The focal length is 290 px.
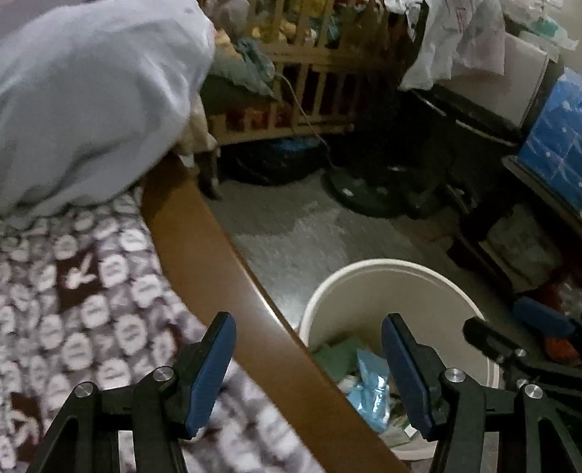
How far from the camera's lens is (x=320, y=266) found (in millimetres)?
849

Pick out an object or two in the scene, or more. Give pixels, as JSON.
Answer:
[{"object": "heaped pale quilt", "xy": [68, 98]}, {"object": "bed", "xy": [55, 298]}]

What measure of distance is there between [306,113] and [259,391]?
3.224 feet

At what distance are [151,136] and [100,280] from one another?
13.8 centimetres

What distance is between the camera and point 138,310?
18.6 cm

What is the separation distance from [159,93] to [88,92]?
6.9 cm

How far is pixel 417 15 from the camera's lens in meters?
0.692

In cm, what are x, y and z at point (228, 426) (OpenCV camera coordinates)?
(-3.5, 10.0, 12.7)

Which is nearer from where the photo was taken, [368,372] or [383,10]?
[368,372]

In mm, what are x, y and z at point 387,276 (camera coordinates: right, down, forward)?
(135, 56, 383)

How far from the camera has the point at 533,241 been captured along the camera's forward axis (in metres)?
0.664

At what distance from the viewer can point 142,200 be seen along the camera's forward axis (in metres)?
0.282

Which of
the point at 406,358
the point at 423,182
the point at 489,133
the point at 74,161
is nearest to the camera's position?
the point at 406,358

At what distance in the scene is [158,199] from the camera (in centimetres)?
28.6

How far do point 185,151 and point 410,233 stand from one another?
896 mm

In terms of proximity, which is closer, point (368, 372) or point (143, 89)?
point (143, 89)

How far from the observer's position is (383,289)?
1.304ft

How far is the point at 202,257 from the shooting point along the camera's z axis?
0.786 ft
